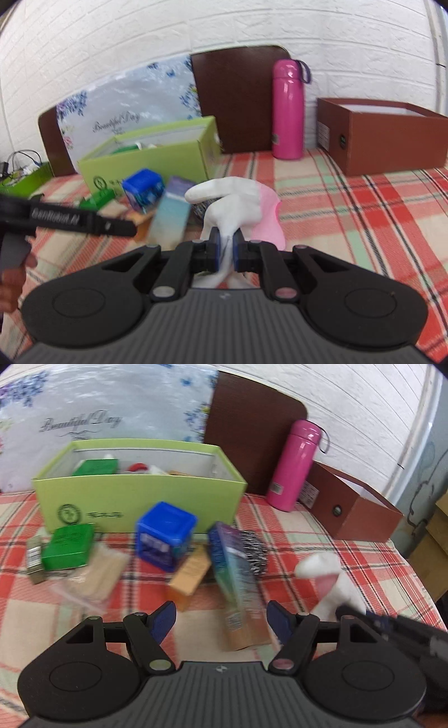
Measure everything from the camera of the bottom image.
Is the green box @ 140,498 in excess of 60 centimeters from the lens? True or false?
false

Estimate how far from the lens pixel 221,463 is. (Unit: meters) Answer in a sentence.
The z-distance from the camera to pixel 221,463 is 0.325 meters.

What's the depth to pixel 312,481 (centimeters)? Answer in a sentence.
The distance between the lens and pixel 312,481 is 43.5 centimeters.

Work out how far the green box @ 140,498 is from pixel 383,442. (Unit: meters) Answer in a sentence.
The green box @ 140,498 and pixel 383,442 are 0.704 meters apart.

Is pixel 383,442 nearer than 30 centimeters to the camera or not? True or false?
false

